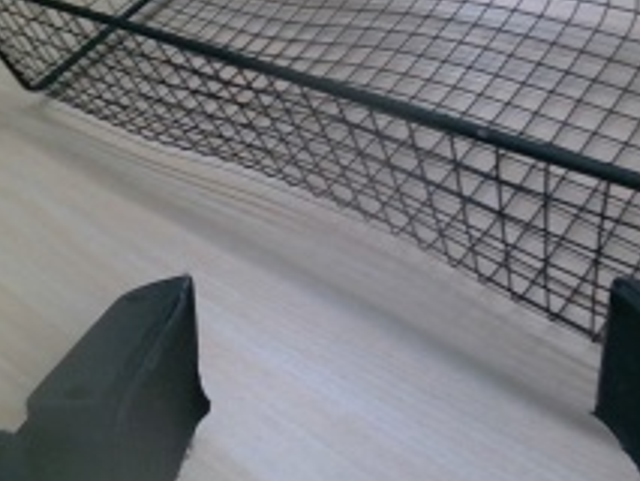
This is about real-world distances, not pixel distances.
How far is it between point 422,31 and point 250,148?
0.100m

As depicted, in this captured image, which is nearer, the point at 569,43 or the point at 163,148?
the point at 569,43

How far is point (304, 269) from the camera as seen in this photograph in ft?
0.793

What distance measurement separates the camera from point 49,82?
0.379 m

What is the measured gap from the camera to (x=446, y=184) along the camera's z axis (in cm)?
24.9

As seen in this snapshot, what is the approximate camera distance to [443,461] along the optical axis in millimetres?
181

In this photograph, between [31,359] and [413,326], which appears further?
[31,359]

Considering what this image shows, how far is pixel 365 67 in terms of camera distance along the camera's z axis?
0.309 m

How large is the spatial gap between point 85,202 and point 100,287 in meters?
0.057

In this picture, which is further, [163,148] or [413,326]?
[163,148]

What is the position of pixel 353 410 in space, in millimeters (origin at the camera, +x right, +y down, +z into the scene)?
(10, 53, 199)

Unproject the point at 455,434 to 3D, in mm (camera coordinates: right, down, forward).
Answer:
(39, 56, 185)

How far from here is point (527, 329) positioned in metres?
0.199

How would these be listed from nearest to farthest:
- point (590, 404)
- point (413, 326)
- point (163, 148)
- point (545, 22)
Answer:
point (590, 404), point (413, 326), point (545, 22), point (163, 148)

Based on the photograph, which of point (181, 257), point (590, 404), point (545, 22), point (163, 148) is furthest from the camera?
point (163, 148)

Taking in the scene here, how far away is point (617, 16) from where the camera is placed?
0.276m

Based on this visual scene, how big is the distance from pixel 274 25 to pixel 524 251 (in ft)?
0.678

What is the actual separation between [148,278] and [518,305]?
0.144 metres

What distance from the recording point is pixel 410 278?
225 millimetres

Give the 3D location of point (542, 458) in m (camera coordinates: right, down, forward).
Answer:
(0.061, 0.060, 0.173)

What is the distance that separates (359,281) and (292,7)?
19.3cm

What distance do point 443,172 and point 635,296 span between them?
0.539ft

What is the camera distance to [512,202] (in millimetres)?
231
